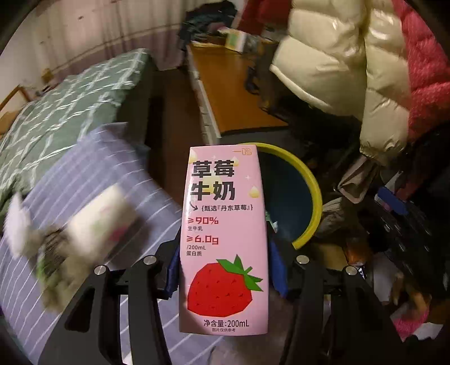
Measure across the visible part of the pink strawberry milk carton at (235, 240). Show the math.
Actual span: about 4.8 cm
Edges: (180, 240), (267, 240)
Span in pixels = 267 - 180 = 87 px
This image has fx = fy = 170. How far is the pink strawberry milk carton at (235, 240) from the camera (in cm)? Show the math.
Distance = focal length * actual span / span in pixels = 170 * 4.8 / 87 = 9.4 cm
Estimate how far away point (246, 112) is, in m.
0.638
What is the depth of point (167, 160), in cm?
129.9
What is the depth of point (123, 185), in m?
0.241
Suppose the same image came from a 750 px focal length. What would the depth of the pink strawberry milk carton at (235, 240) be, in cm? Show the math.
Distance = focal length * actual span / span in pixels = 750 * 4.8 / 87 = 41.4 cm
